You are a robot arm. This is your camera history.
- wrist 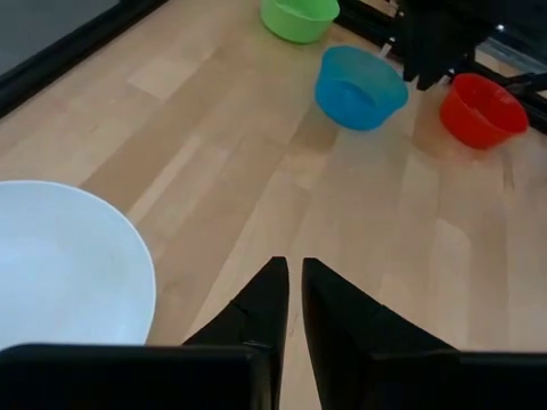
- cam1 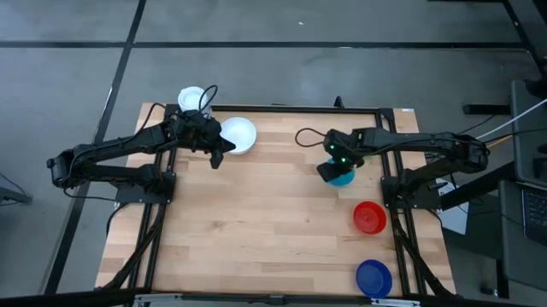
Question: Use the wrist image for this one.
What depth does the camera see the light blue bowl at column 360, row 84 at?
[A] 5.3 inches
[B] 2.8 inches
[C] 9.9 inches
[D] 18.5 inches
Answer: [D]

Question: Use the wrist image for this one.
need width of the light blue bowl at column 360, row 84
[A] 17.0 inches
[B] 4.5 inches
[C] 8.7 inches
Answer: [B]

